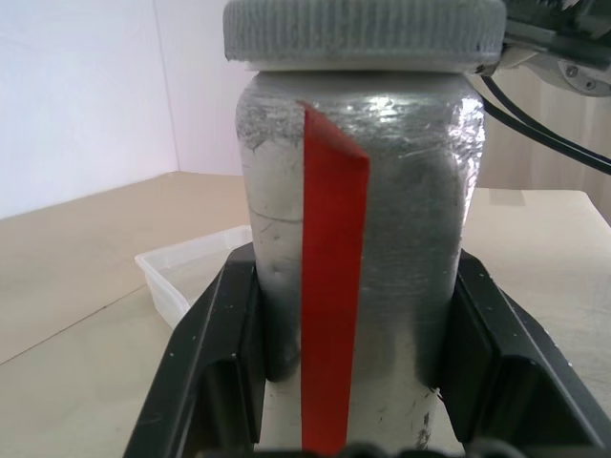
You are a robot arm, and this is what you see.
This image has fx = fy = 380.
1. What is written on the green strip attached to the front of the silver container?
The strip on the silver container is red rather than green, and no writing is visible on it.
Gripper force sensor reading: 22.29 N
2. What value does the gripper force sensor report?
The gripper force sensor reports 22.29 N.
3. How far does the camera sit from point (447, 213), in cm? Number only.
6.1
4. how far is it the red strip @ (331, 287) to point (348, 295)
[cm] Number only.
0.3
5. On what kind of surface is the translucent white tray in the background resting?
The tray is resting on a light beige, flat surface that resembles a tabletop.
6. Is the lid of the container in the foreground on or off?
The lid is on the container.
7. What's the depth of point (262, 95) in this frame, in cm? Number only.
6.2
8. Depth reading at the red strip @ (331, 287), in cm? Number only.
6.1
